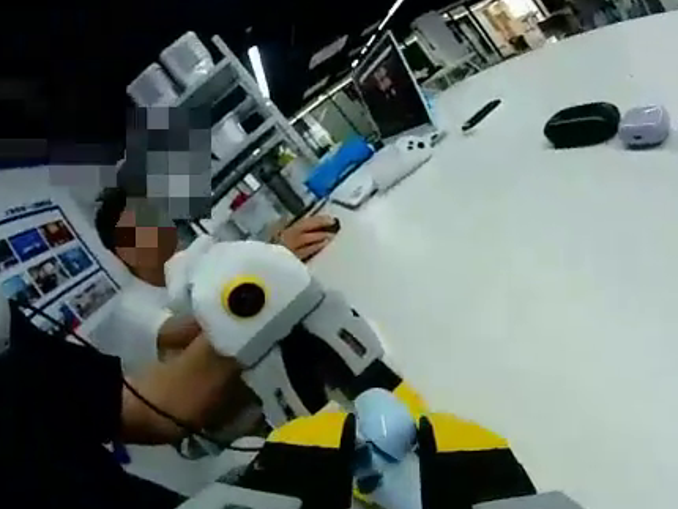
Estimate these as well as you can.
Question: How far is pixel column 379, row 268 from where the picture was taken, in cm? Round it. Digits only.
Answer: 36

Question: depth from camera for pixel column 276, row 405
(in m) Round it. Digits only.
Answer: 0.18

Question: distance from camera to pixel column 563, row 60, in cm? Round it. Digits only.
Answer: 53

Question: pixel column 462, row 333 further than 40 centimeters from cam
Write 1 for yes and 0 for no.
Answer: 0

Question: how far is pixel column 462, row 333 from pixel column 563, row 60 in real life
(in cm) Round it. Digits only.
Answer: 72

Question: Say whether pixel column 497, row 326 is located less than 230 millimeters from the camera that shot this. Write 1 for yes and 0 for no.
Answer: 1

